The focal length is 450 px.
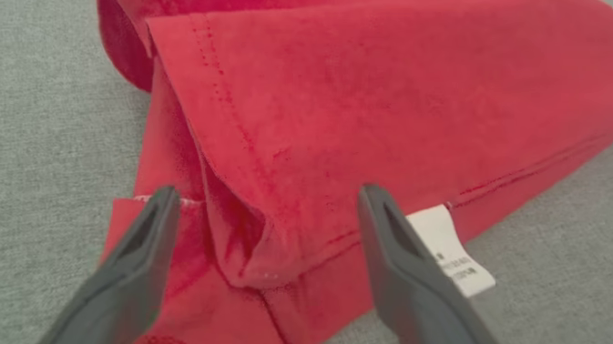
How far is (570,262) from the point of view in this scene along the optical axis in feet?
0.644

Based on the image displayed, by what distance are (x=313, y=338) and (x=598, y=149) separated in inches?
7.39

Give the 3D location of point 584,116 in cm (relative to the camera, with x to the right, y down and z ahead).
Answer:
(12.2, -2.5, 20.5)

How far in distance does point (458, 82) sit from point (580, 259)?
9.9 cm

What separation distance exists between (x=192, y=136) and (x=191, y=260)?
0.119 ft

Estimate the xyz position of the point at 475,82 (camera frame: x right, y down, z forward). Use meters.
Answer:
(0.065, -0.034, 0.176)

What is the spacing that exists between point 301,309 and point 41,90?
149mm

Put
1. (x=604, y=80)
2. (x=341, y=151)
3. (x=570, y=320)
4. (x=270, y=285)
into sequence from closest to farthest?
(x=270, y=285) → (x=341, y=151) → (x=570, y=320) → (x=604, y=80)

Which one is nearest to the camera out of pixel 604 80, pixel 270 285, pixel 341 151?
pixel 270 285

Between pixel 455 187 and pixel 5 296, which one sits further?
pixel 455 187

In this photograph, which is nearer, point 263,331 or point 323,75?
point 263,331

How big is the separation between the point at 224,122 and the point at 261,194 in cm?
2.4

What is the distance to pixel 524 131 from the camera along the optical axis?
0.610 ft

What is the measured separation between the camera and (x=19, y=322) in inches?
4.85

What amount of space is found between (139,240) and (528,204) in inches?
7.23

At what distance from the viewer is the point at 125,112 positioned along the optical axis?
187 millimetres

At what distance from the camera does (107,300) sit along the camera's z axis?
0.237 ft

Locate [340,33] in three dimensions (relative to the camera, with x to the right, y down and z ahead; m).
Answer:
(0.012, -0.047, 0.154)

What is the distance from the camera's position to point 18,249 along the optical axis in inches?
5.36

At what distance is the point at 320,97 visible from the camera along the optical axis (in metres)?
0.146

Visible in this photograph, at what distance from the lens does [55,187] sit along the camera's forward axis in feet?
0.506

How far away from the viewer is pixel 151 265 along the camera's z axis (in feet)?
0.270
